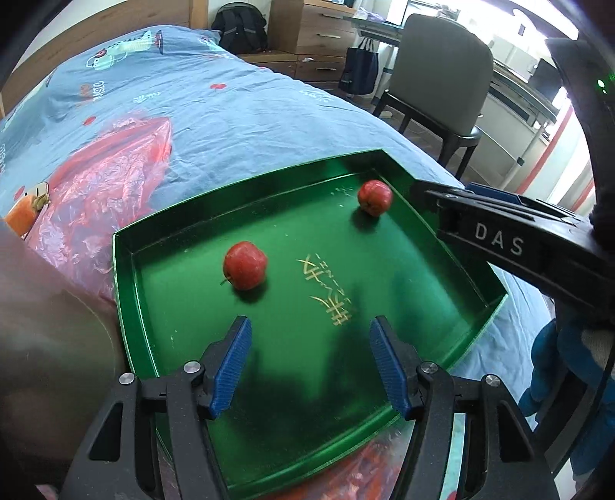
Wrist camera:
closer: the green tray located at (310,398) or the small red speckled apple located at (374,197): green tray
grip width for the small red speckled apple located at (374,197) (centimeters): 3.3
